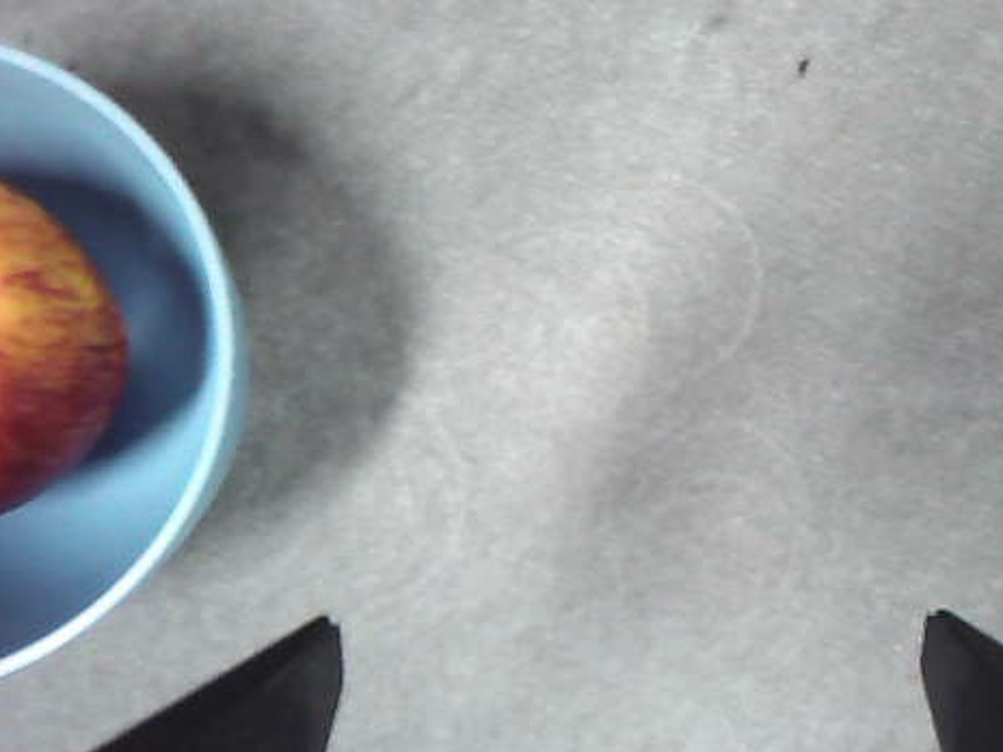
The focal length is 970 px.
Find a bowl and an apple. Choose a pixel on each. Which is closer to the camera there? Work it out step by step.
Bowl: pixel (18, 582), depth ≈ 19.7 cm
Apple: pixel (27, 329), depth ≈ 17.4 cm
Compare the depths: 17.4 < 19.7
Answer: apple
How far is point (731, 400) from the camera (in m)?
0.240
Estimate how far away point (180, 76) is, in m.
0.235
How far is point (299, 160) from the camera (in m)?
0.236
